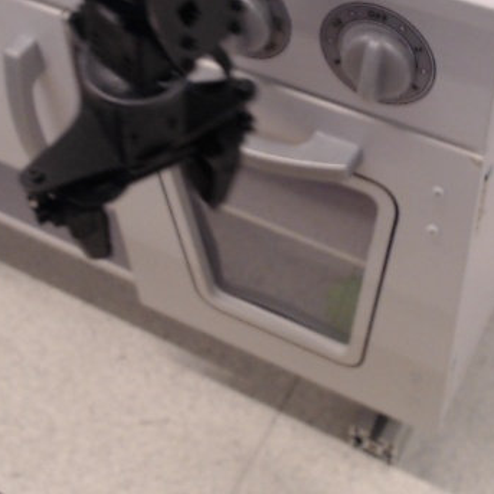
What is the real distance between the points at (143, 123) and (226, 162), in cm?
6.0
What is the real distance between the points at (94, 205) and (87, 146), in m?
0.03
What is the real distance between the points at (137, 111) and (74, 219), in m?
0.07
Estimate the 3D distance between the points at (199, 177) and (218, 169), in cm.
3.0
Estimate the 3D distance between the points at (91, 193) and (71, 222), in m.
0.01
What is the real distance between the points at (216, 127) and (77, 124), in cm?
5.8
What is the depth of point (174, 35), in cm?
28.3
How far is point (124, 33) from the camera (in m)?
0.29
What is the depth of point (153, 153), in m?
0.35
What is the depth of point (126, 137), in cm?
33.2
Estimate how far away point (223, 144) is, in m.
0.37
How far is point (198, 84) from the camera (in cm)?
37.1
